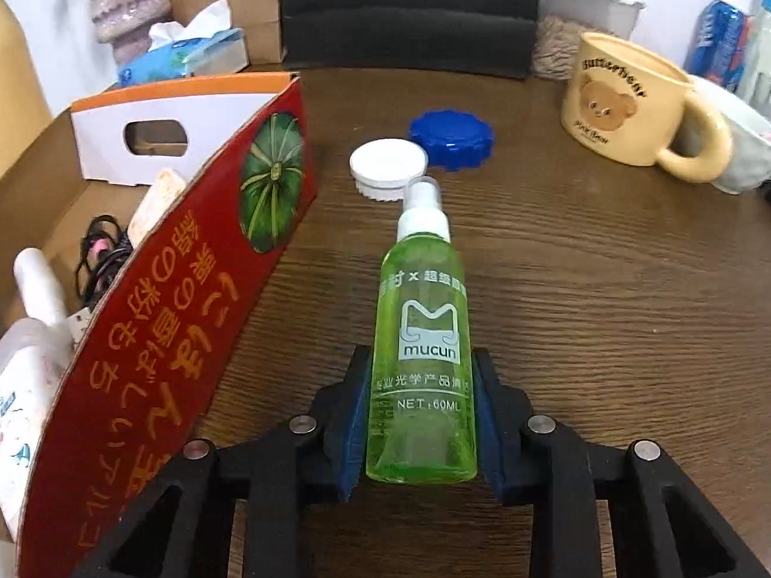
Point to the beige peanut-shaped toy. Not in frame.
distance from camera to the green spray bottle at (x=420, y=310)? 106 mm.
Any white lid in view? Yes.
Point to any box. (x=152, y=334)
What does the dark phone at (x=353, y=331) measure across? Not in this picture.
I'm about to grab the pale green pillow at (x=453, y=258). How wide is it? Not in the image.
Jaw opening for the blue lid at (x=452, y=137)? 52 mm.
